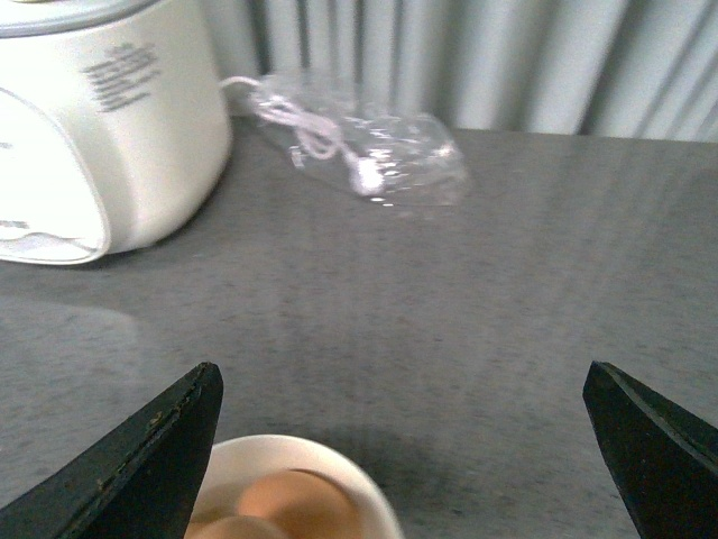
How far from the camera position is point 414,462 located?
0.242m

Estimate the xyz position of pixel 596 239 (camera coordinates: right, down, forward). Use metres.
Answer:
(0.205, -0.031, 0.385)

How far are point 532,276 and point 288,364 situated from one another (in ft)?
0.653

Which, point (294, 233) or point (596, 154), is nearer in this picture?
point (294, 233)

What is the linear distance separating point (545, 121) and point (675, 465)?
518mm

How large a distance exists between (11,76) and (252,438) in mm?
220

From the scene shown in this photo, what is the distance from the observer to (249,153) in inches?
18.45

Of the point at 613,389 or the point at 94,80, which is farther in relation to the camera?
the point at 94,80

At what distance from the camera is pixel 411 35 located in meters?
0.450

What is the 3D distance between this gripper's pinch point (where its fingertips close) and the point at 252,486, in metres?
0.127

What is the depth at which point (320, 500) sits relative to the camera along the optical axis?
7.38 inches

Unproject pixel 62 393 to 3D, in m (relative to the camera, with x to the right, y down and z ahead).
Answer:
(-0.179, 0.071, 0.265)

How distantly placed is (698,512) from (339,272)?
28.7 cm

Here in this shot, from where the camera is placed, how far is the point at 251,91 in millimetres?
485

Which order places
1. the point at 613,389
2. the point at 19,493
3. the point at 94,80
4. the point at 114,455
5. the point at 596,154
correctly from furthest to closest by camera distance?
the point at 596,154 → the point at 94,80 → the point at 19,493 → the point at 613,389 → the point at 114,455

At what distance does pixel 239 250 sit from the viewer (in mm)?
360

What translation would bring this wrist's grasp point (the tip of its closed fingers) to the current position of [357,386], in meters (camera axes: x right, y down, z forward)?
(-0.010, 0.046, 0.174)

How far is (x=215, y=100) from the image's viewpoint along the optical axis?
0.369 meters

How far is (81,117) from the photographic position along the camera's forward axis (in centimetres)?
25.1

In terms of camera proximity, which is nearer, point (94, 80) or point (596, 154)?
point (94, 80)

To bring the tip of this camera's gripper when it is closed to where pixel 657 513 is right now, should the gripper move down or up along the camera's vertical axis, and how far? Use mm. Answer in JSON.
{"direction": "down", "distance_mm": 20}

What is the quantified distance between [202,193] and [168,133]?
69 millimetres

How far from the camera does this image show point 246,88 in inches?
19.03

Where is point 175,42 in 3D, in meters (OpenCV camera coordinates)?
(-0.122, -0.154, 0.292)

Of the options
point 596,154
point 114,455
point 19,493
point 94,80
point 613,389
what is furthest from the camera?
point 596,154

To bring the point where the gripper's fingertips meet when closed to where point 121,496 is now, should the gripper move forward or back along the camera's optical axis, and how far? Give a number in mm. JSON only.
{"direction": "back", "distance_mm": 34}

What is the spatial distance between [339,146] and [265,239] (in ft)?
0.427
